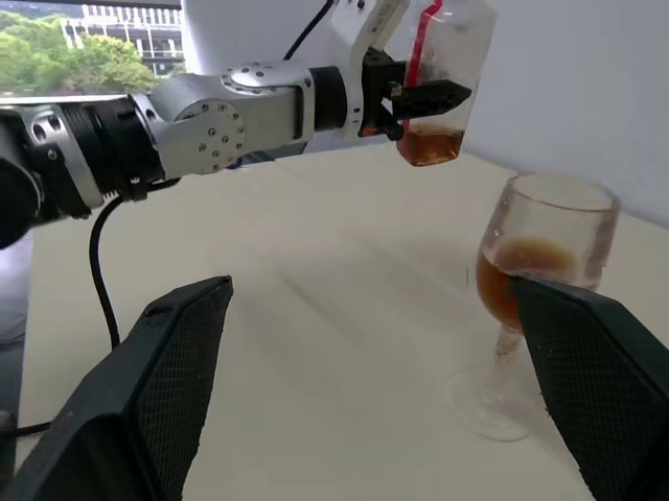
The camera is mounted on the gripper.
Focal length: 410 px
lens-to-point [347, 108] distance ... 29.1cm
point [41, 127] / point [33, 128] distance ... 0.3cm
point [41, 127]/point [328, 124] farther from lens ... Point [328, 124]
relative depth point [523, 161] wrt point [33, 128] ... 48.2cm
